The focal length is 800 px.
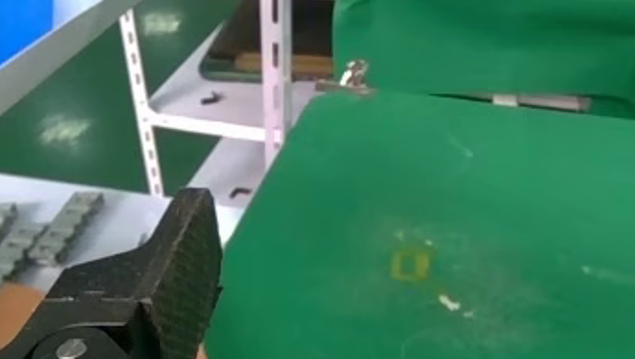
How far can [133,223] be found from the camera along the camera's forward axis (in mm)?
961

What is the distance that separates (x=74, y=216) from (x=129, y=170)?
1284 millimetres

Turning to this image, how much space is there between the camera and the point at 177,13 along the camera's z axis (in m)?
2.978

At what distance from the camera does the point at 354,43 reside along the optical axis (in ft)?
4.679

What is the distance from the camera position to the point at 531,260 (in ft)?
2.247

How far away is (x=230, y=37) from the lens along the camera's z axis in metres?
2.097

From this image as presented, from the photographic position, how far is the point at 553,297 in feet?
2.125

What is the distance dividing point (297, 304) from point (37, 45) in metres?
0.314

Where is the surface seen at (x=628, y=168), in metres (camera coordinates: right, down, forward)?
(0.319, -0.011, 0.789)

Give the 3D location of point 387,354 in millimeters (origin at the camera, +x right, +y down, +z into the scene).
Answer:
(54, 131, 605)

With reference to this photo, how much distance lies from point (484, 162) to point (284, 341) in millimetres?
301

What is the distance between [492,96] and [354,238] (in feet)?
2.524

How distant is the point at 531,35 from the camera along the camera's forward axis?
4.320ft

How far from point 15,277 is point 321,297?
38.6 cm

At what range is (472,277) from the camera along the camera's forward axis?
670 millimetres

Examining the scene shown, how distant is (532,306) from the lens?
638 mm

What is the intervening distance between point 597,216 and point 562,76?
2.204ft

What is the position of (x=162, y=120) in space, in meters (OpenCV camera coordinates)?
(-0.335, -0.132, 1.827)

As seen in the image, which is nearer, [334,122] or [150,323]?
[150,323]
